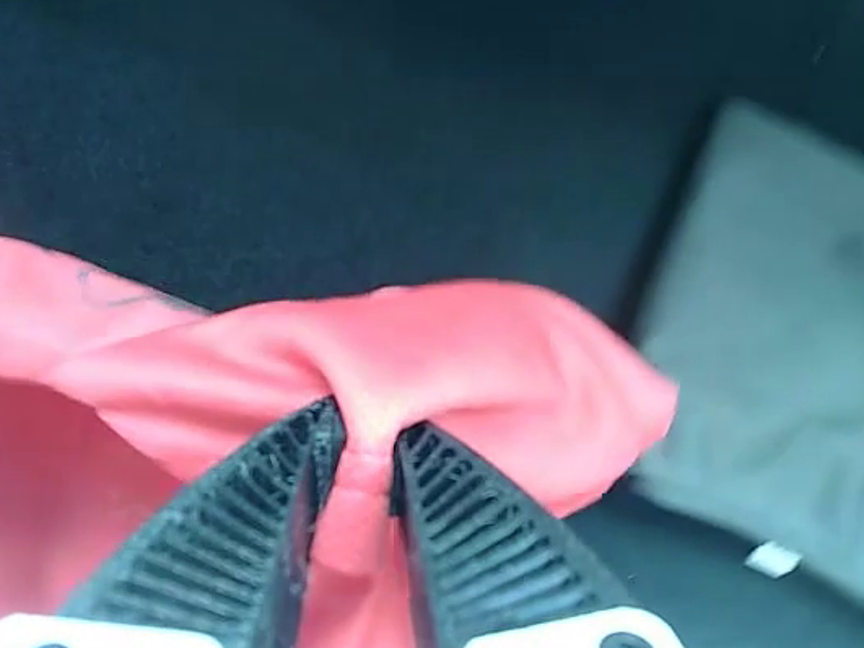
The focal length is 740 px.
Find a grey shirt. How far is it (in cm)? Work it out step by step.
Location: (801, 362)
Endpoints: (772, 113), (772, 573)
Span in the image = 573 - 113 = 460 px
True span ≈ 18.1 cm
Depth = focal length * true span / span in the image = 740 * 18.1 / 460 = 29.1 cm
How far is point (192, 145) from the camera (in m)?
0.287
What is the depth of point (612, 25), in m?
0.302
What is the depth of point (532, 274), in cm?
29.2
